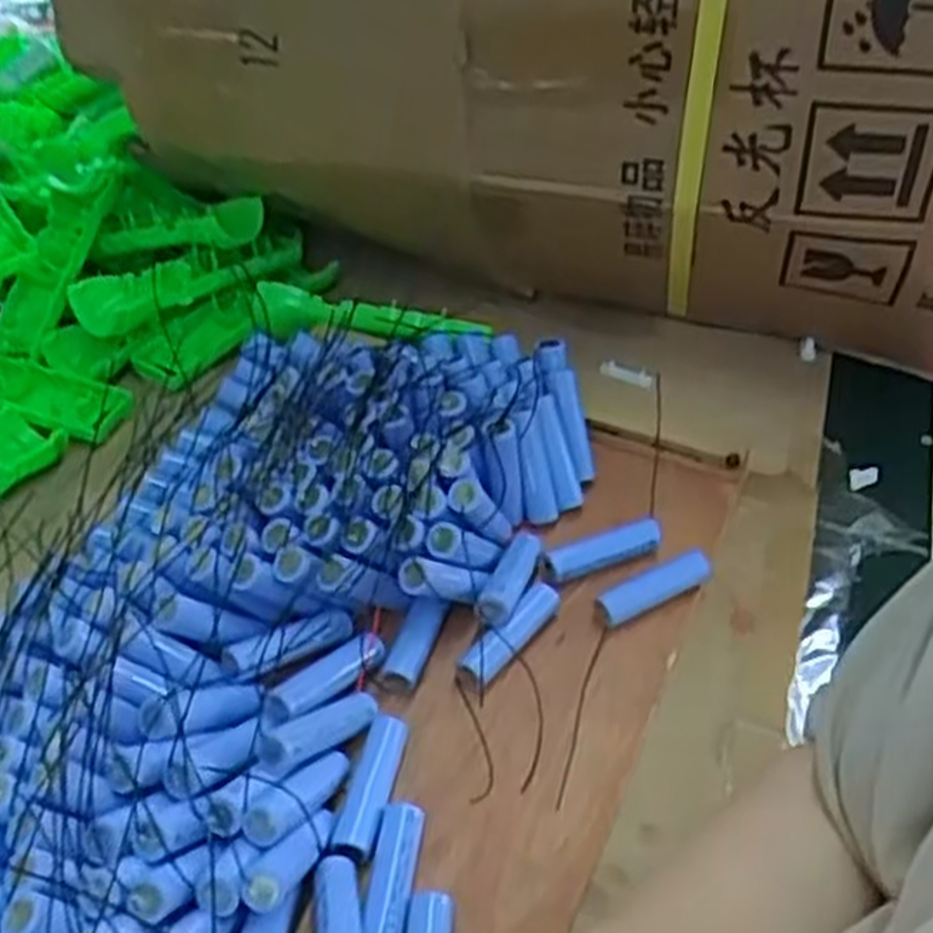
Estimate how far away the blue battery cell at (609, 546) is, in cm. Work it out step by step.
Endpoints: (545, 571), (661, 530)
Physical span ≈ 6.7 cm
Span in the image = √((661 - 545)² + (571 - 530)²) = 123 px
Focal length ≈ 1100 px
Depth = focal length · physical span / span in the image = 1100 · 6.7 / 123 = 59.9 cm
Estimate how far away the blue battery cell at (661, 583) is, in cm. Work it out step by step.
Endpoints: (599, 615), (710, 560)
Physical span ≈ 6.5 cm
Span in the image = √((710 - 599)² + (615 - 560)²) = 124 px
Depth = focal length · physical span / span in the image = 1100 · 6.5 / 124 = 57.7 cm
